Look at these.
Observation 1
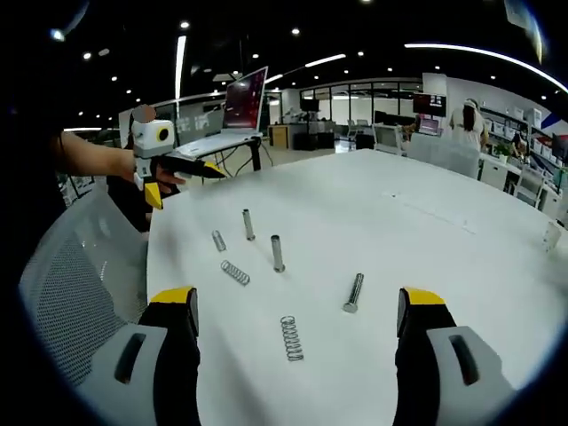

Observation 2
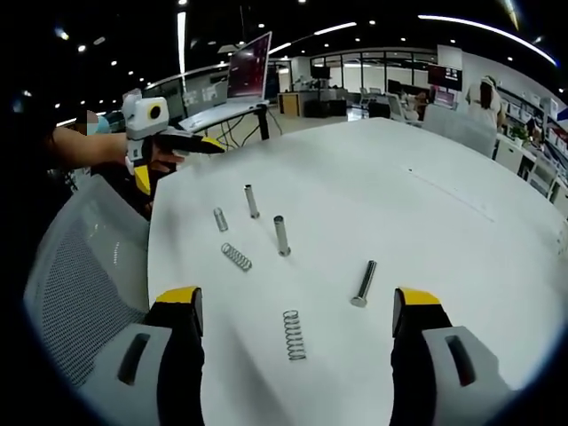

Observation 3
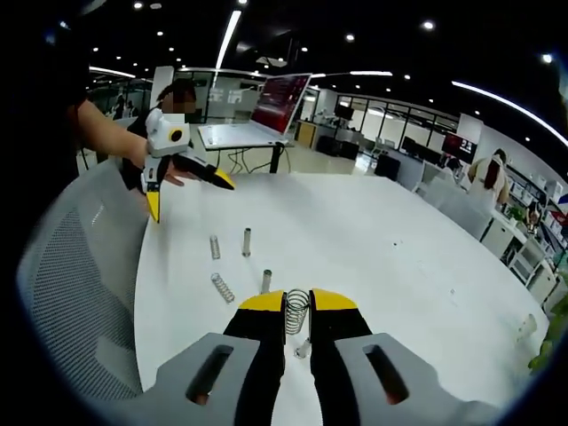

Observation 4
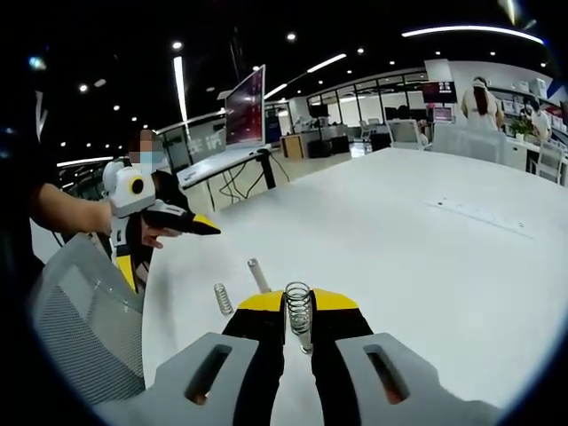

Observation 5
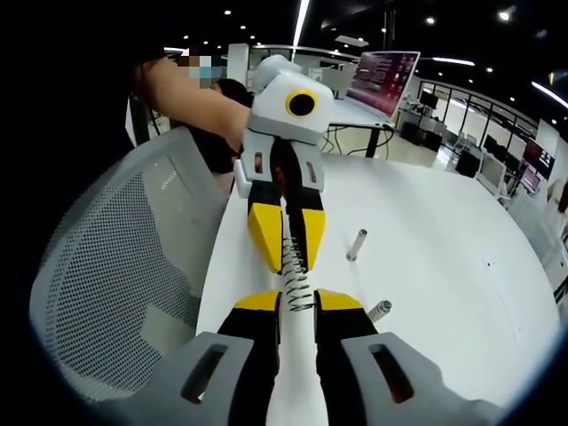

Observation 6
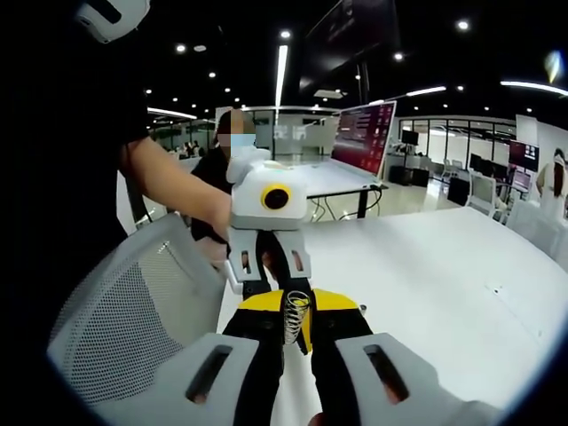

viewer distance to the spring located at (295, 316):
0.11 meters.
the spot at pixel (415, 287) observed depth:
0.30 meters.
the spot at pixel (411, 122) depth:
4.86 meters.
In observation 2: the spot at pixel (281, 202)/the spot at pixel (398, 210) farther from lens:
The spot at pixel (281, 202).
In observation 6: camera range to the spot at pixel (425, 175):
4.30 meters.
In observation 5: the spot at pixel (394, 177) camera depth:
0.51 meters.
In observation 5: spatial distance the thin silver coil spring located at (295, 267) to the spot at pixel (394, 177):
0.51 meters.
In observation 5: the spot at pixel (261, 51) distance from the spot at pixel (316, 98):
6.19 meters.
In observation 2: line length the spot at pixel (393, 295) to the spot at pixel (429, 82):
3.57 meters.
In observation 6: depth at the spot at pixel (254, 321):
0.07 meters.
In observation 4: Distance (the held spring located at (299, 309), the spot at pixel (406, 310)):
0.13 meters.
